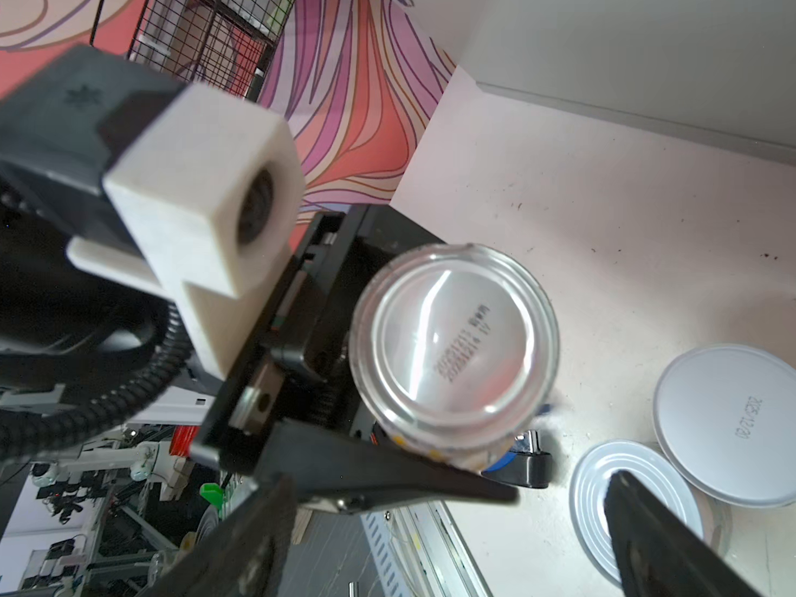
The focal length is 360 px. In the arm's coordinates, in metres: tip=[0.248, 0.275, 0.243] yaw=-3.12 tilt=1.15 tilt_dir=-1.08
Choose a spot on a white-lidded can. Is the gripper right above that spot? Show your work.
White-lidded can: at (743, 421)
Going straight down, the gripper lands at: (692, 488)
Offset right in the image ≈ 0.047 m
Offset up in the image ≈ 0.028 m
Image right, in the arm's axes = (cos(yaw), sin(yaw)) = (cos(-3.12), sin(-3.12)) = (-1.000, -0.022)
Image up, in the arm's axes = (-sin(yaw), cos(yaw)) = (0.022, -1.000)
Move = offset right × image right + offset up × image up = 0.047 × (-1.000, -0.022) + 0.028 × (0.022, -1.000) = (-0.046, -0.029) m
New position = tip + move = (0.248, 0.275) + (-0.046, -0.029) = (0.202, 0.246) m
Distance to move = √((-0.046)² + (-0.029)²) = 0.054 m
Lined up (within 0.02 m)? 0.054 ≥ 0.02, so no
